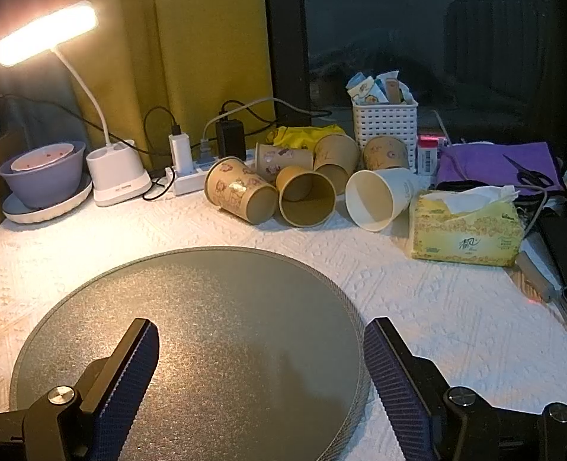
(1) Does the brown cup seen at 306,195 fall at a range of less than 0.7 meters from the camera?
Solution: Yes
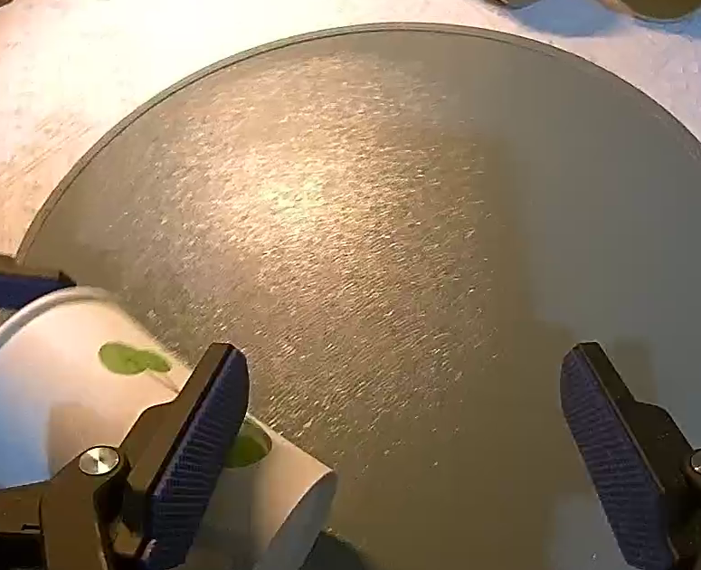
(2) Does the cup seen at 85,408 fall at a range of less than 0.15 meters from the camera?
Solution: Yes
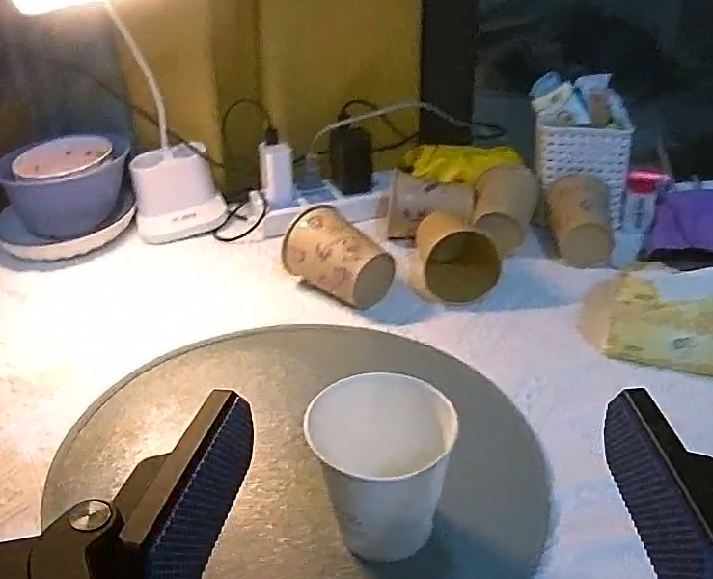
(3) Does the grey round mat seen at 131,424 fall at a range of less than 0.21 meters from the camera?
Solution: No
